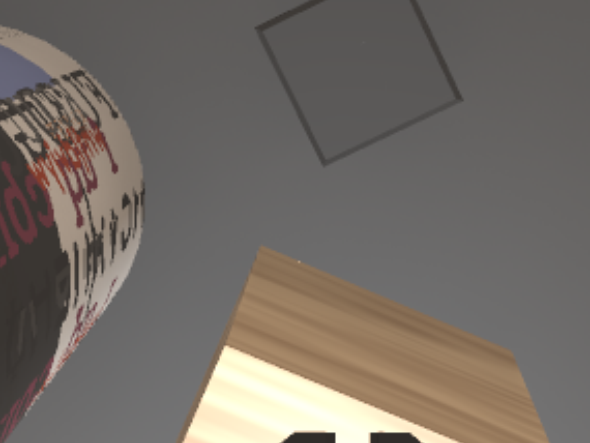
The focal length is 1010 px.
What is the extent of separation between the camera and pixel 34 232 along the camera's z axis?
0.432ft

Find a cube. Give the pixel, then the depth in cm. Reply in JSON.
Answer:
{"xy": [352, 388], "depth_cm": 15.1}

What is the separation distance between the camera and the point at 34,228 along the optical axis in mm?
132

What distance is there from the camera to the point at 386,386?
0.16m

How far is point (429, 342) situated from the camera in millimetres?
185

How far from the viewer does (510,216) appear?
0.19 m

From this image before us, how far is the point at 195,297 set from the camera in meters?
0.20

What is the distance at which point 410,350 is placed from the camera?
0.579ft

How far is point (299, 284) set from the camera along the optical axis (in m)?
0.19
